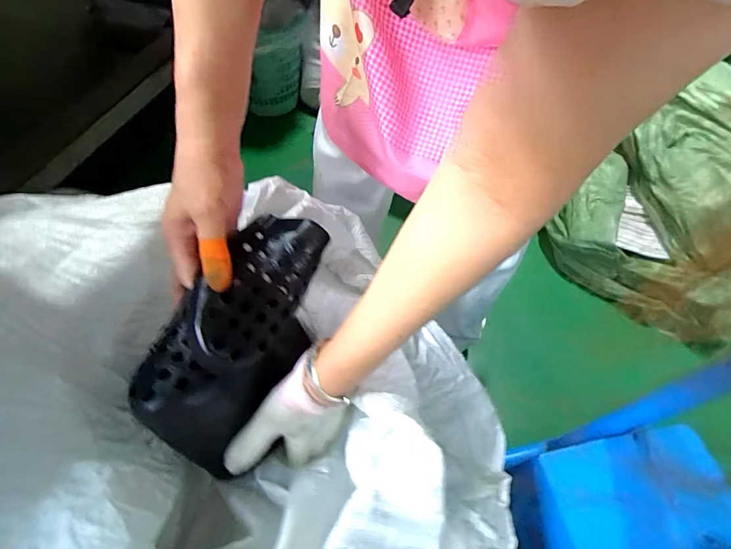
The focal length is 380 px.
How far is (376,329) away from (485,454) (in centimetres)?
24.3

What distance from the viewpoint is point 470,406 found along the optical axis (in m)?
0.43

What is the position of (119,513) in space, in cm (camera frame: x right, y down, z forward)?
(-17.5, 17.0, 27.4)

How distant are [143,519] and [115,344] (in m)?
0.17

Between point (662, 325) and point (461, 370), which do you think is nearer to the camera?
point (461, 370)

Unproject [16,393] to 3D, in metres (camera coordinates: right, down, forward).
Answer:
(-0.279, 0.095, 0.306)

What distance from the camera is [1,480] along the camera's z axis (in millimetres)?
270

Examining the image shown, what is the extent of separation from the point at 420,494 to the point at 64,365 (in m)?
0.33

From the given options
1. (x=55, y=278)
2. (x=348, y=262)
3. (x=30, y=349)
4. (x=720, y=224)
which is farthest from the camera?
(x=720, y=224)

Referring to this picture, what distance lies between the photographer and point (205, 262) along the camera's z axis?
30.9cm

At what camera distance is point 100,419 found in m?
0.34

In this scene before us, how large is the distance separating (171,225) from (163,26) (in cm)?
162.6

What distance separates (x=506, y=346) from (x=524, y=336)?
0.170ft

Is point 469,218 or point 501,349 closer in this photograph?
point 469,218

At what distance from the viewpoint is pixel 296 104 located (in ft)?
4.01

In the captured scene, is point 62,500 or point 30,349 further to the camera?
point 30,349

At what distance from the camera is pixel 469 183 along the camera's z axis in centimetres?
22.0

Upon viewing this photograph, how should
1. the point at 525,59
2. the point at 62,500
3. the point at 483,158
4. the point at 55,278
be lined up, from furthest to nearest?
the point at 55,278 → the point at 62,500 → the point at 483,158 → the point at 525,59

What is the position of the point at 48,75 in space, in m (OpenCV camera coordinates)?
(-0.862, -0.541, 1.043)

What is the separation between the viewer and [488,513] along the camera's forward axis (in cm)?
41.6

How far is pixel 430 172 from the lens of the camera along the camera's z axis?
430 mm

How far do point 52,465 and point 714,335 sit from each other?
3.838 ft

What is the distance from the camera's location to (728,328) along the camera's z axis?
2.776 ft
